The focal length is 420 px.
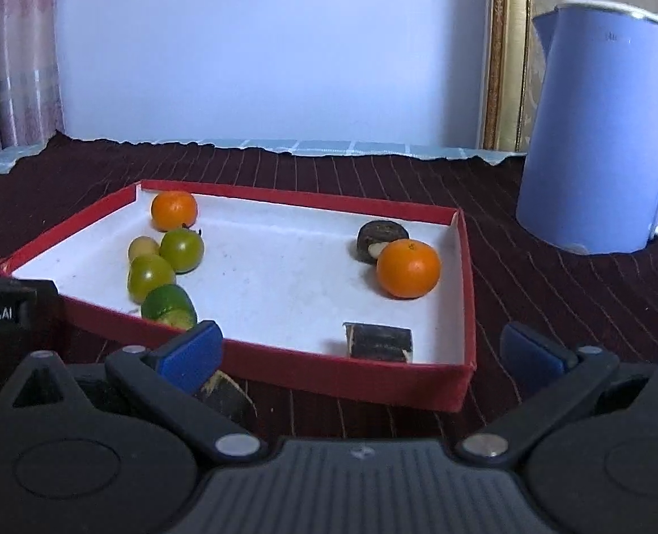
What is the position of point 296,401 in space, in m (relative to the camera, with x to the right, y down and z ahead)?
(-0.017, 0.068, 0.204)

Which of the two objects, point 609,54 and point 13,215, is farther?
point 13,215

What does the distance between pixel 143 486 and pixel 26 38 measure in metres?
1.419

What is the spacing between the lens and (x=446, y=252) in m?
0.326

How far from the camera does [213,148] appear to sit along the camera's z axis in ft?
2.050

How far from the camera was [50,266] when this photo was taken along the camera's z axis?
0.295 m

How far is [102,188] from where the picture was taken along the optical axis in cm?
48.4

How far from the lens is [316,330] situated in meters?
0.252

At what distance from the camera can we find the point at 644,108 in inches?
10.58

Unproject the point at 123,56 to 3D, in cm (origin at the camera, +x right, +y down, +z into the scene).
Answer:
(-57.0, -54.6, 94.0)

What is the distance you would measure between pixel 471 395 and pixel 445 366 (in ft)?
0.132

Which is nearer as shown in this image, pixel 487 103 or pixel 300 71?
pixel 487 103

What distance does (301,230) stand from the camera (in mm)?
366

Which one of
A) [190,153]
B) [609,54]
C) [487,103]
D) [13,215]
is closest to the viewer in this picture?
[609,54]

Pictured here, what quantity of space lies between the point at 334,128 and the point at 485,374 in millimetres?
784

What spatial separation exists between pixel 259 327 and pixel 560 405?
208mm

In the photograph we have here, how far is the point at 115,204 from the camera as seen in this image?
1.205ft

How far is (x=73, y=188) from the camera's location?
486mm

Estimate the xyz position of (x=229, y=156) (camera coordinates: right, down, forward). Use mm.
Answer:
(-148, -160, 592)

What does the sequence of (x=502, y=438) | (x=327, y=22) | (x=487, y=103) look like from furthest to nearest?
(x=327, y=22)
(x=487, y=103)
(x=502, y=438)

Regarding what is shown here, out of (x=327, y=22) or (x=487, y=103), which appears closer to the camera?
(x=487, y=103)

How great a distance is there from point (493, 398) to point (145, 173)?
0.513m

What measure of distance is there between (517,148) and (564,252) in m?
0.467
